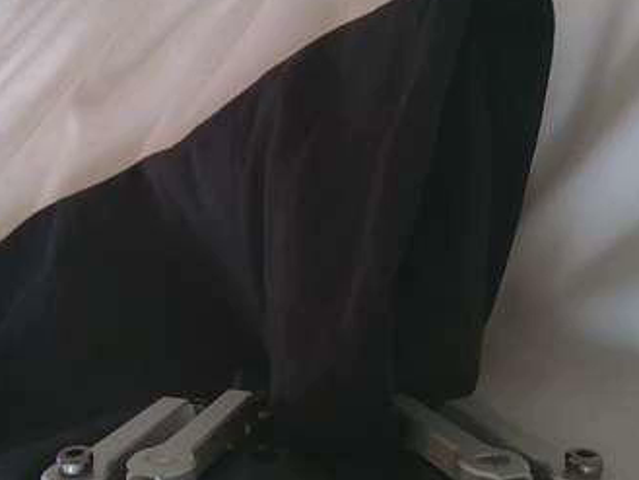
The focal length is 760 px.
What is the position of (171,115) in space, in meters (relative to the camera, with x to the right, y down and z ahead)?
(-0.065, -0.055, 0.330)

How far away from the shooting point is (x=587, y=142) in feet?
0.608

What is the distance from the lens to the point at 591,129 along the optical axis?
18.6cm

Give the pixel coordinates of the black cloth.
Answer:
[235,243]

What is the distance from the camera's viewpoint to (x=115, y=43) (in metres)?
0.408

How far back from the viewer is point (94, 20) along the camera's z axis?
17.82 inches

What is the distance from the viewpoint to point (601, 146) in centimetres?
18.2

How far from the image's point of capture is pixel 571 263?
17.1 centimetres

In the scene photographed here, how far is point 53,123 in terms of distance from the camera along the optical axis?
398mm

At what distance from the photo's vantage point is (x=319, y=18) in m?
0.310

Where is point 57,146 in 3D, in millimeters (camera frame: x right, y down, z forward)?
(-134, -48, 378)
